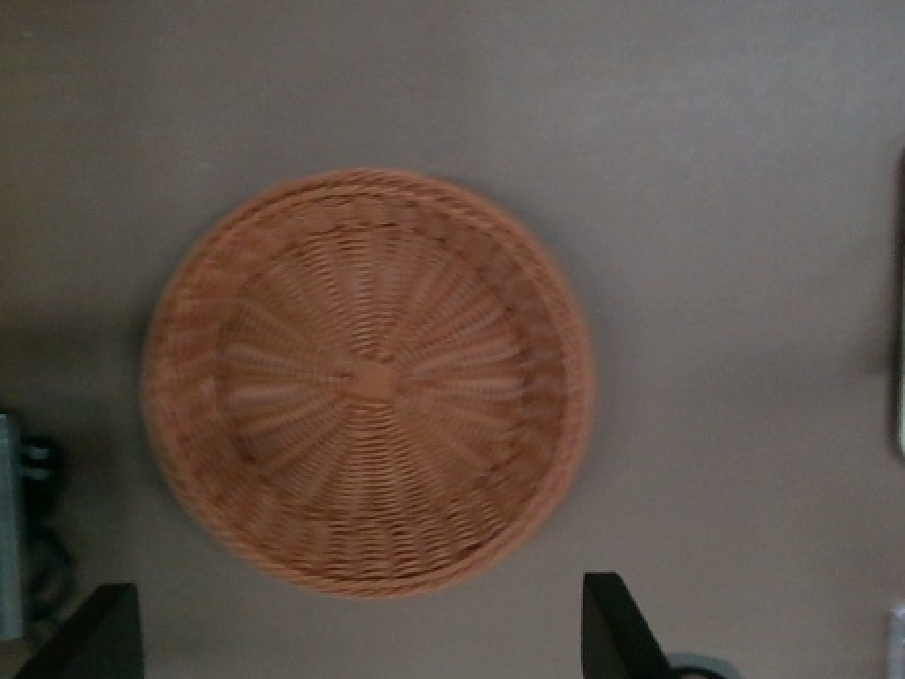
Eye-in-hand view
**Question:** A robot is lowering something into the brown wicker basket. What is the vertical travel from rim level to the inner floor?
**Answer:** approx. 4.5 centimeters

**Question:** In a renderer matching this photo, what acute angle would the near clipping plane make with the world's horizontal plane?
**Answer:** approx. 12°

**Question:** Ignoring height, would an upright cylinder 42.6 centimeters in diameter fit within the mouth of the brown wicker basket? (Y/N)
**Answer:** N

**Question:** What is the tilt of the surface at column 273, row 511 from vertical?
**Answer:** approx. 37°

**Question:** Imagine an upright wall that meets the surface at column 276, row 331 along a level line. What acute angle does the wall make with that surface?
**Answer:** approx. 89°

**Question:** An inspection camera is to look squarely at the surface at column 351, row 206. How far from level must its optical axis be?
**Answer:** approx. 30°

